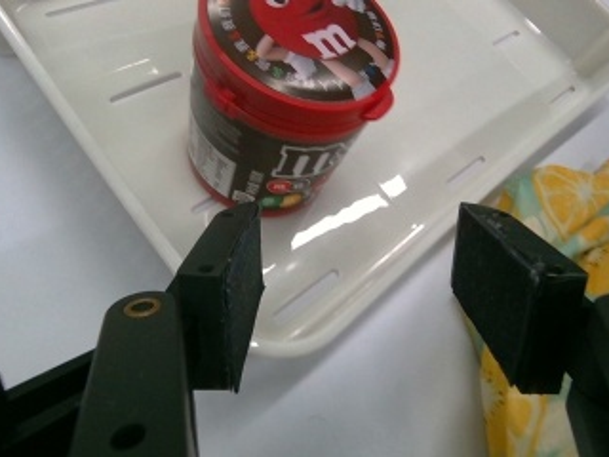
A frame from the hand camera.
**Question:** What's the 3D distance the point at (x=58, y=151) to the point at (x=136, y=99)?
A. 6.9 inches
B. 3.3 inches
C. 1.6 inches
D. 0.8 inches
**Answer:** C

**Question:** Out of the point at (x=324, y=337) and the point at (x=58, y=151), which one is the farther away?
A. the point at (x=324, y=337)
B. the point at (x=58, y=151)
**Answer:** B

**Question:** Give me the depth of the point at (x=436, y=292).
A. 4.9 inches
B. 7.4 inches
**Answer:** B

